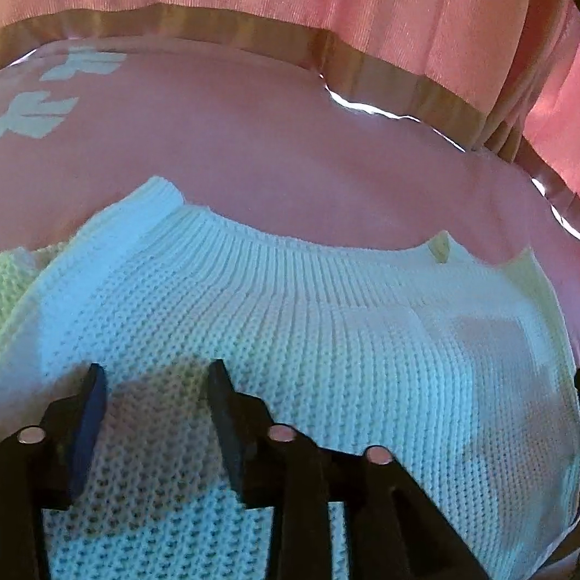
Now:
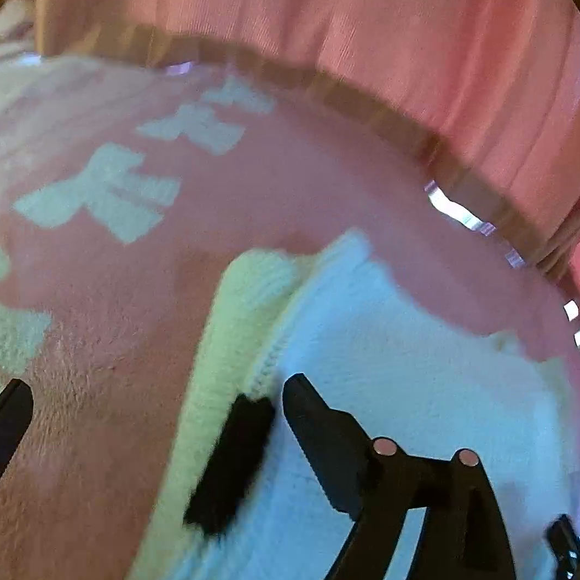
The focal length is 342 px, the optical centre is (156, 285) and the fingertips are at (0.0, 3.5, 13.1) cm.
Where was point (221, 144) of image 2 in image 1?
[45, 127]
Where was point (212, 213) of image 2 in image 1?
[17, 210]
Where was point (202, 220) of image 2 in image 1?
[5, 222]
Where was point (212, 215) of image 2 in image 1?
[16, 212]
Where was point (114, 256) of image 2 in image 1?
out of view
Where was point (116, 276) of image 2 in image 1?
out of view
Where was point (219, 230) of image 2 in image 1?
[22, 227]
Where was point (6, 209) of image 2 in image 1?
out of view
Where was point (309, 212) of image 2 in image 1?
[140, 166]
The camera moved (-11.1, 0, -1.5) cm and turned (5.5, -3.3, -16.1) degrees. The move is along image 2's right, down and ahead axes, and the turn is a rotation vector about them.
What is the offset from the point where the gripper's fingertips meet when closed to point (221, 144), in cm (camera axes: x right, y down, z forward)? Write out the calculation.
Same point in image 1: (45, 127)
Lens distortion: too large to triangulate
Depth: about 31.9 cm
Right of the camera: about 6.5 cm
Down from the camera: about -14.2 cm
From the fingertips = (right, down, depth) - fingertips = (6.5, -14.2, 31.9) - (0.0, 3.5, 13.1) = (6.5, -17.7, 18.8) cm
Would closing now pinch that exact spot? no
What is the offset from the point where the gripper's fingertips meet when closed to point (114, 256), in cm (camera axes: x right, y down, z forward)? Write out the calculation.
Same point in image 1: out of view, so can't triangulate
Depth: about 20.9 cm
Right of the camera = (x - centre x) * depth / focal length = (114 - 156) * 20.9 / 342 = -2.6 cm
Down from the camera = (y - centre y) * depth / focal length = (256 - 285) * 20.9 / 342 = -1.8 cm
From the fingertips = (right, down, depth) - fingertips = (-2.6, -1.8, 20.9) - (0.0, 3.5, 13.1) = (-2.6, -5.3, 7.8) cm
Would closing now pinch that exact spot? no
